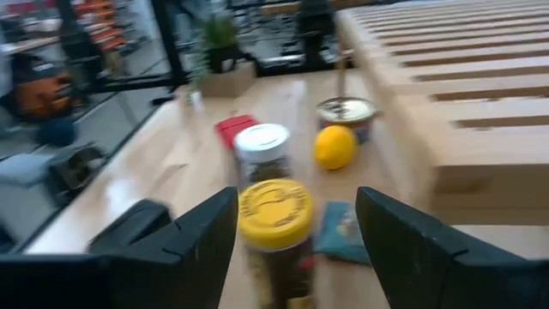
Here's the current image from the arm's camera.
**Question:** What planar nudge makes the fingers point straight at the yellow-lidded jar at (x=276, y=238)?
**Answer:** Jog 9mm left and 41mm down.

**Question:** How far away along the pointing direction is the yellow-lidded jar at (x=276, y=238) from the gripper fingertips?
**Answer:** About 31mm, forward only.

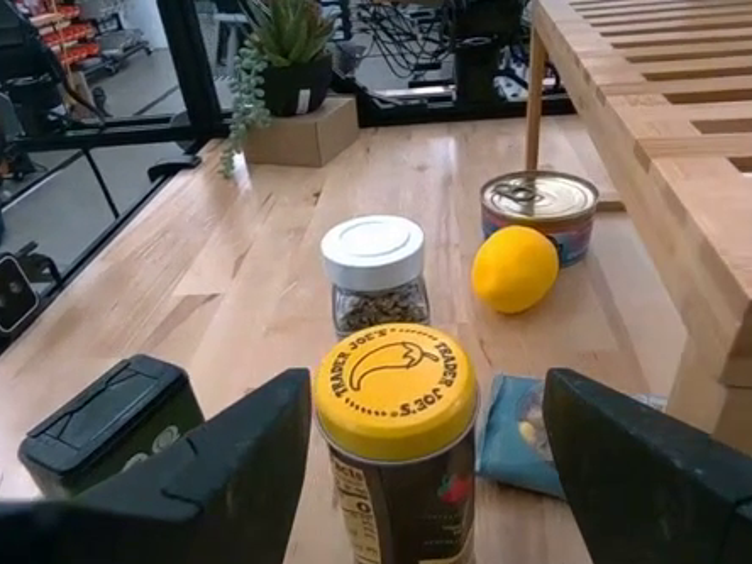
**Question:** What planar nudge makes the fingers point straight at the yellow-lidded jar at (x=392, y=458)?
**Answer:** Jog 7mm left and 38mm down.

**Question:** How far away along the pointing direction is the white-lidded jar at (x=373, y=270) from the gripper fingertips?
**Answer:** About 117mm, forward only.

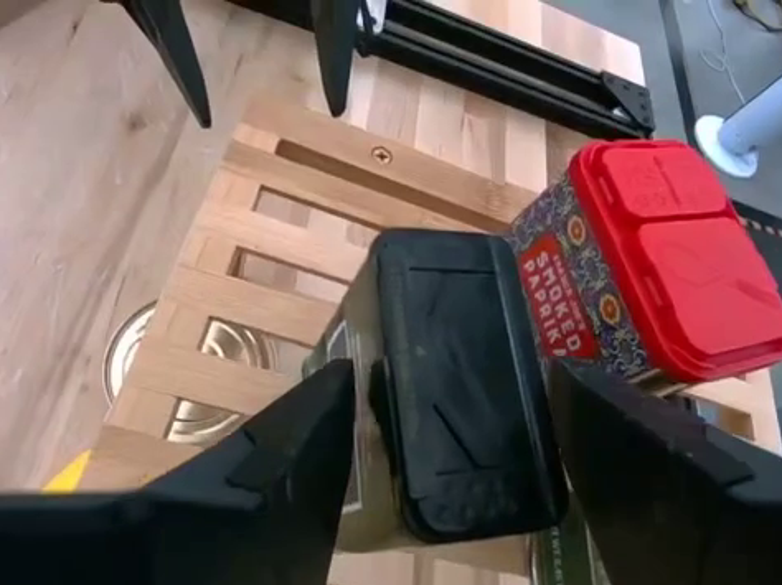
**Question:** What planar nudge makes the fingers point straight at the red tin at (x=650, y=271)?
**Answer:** Jog 48mm right and 18mm up.

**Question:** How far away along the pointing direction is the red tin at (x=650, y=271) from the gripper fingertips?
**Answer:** About 22mm, forward only.

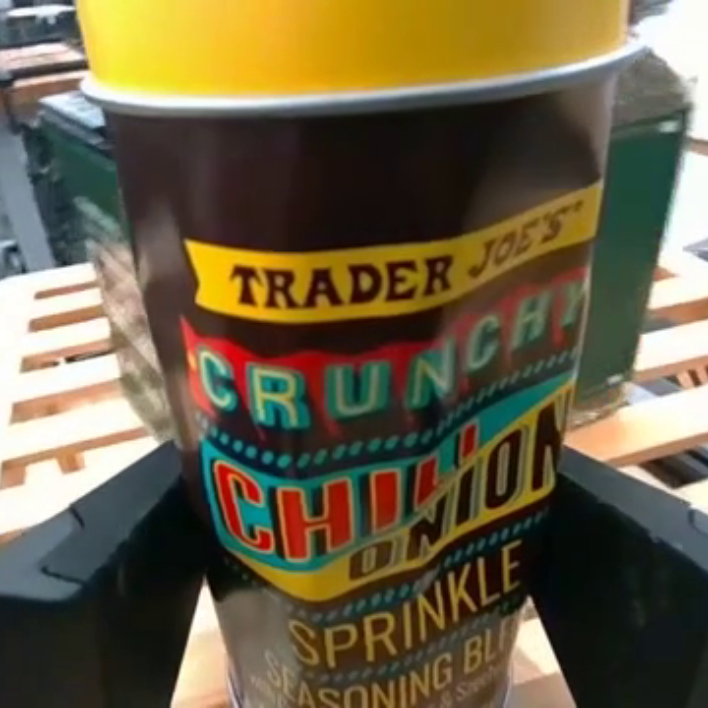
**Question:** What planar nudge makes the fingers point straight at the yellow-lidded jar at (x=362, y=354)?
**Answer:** Jog 5mm left and 34mm up.

